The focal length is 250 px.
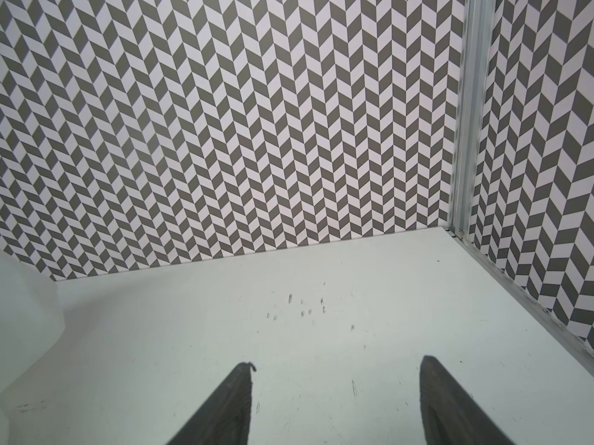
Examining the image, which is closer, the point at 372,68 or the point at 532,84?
the point at 532,84

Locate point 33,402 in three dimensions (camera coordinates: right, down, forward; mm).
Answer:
(-286, 182, 281)

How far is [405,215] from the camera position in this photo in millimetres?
524

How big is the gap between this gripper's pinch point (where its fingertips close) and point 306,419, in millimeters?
170

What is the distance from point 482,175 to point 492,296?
0.734 feet

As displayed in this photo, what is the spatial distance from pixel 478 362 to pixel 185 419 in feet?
0.957

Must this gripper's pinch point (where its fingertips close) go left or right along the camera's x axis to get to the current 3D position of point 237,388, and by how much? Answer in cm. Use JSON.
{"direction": "left", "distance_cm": 2.8}

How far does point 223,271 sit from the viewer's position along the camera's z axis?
463mm

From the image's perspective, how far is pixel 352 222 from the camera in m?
0.534

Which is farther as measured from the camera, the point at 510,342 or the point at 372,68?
the point at 372,68

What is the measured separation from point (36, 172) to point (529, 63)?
838 millimetres

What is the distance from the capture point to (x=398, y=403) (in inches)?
8.63

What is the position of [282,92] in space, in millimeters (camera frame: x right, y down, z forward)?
(-24, -213, 445)

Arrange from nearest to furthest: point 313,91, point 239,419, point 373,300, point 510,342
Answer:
point 239,419 → point 510,342 → point 373,300 → point 313,91

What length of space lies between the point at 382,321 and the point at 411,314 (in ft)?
0.126

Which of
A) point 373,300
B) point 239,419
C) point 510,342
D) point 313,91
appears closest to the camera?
point 239,419

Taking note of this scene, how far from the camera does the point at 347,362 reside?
26.4 centimetres

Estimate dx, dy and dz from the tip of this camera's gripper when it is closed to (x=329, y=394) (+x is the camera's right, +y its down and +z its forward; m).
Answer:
(0.022, 0.102, 0.144)

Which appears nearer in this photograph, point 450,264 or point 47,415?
point 47,415

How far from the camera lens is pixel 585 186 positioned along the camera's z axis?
0.268 metres

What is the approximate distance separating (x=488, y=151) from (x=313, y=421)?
469 mm

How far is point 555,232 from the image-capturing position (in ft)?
1.020

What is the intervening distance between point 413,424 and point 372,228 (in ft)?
1.213

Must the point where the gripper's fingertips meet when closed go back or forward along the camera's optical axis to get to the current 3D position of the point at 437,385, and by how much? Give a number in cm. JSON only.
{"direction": "back", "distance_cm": 2.1}

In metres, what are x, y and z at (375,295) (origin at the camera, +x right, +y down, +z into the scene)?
(0.113, 0.098, 0.350)

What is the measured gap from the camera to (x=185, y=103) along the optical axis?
0.452 meters

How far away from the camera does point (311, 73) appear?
0.432 m
